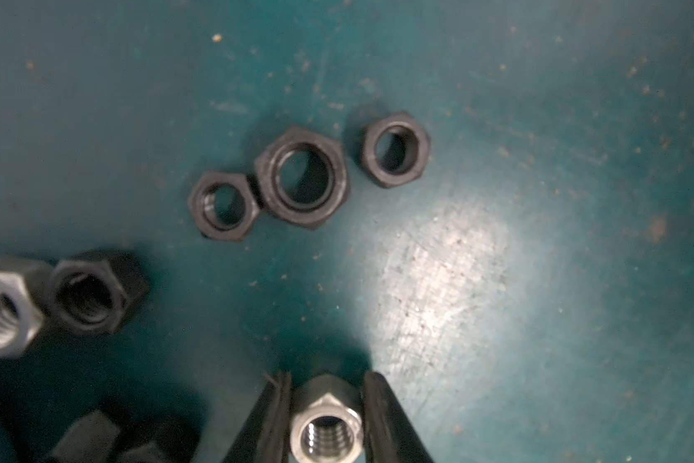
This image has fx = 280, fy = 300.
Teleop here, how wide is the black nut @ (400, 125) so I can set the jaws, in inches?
0.8 in.

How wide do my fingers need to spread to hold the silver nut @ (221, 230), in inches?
0.8 in.

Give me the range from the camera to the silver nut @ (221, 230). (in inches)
3.0 in.

